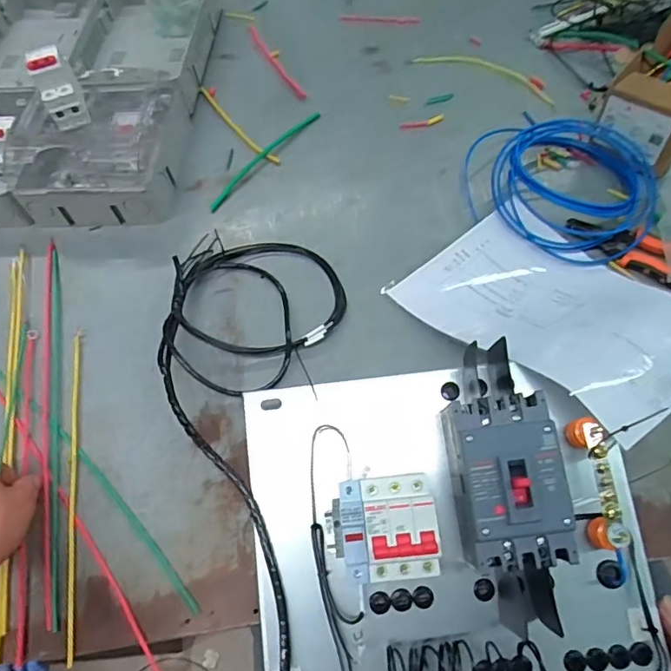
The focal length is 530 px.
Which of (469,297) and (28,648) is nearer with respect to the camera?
(28,648)

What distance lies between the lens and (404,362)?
0.545 m

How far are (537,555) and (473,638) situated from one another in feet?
0.321

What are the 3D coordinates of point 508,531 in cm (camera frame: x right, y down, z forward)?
(12.8, 14.5, 38.4)

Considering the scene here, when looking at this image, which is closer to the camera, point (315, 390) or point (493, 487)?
point (493, 487)

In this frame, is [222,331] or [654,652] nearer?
[654,652]

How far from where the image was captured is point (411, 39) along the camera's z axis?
2.693 ft

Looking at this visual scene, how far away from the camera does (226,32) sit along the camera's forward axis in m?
0.875

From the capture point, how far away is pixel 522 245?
612 mm

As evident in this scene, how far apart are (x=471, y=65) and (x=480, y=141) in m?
0.203

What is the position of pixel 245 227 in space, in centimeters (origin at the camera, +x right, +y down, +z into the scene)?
(-11.2, -13.3, 66.4)

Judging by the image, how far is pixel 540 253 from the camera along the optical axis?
1.992 feet

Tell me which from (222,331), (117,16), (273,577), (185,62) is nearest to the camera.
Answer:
(273,577)

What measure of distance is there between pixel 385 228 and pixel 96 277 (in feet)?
1.162

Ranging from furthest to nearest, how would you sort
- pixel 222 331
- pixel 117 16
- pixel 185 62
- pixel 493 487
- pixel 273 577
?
pixel 117 16, pixel 185 62, pixel 222 331, pixel 273 577, pixel 493 487

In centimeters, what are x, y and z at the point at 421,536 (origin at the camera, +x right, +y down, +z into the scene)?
(6.3, 14.8, 38.2)

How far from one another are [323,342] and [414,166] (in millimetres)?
293

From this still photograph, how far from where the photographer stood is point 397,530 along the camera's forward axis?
0.381 metres

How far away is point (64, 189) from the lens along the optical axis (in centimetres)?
65.2

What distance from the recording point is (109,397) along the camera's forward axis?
1.832 ft

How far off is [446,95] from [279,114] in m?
0.238

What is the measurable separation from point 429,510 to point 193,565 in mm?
227

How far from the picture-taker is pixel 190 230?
2.202ft
